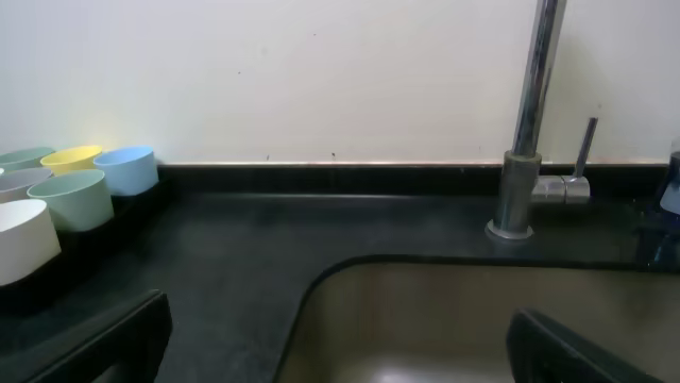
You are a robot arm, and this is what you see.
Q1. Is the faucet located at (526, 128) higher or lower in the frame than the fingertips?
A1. higher

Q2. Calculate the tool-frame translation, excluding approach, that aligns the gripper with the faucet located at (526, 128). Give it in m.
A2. 0.183 metres right, 0.029 metres down

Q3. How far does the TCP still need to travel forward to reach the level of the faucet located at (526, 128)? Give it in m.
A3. around 0.271 metres

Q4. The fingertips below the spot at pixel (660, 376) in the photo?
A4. no

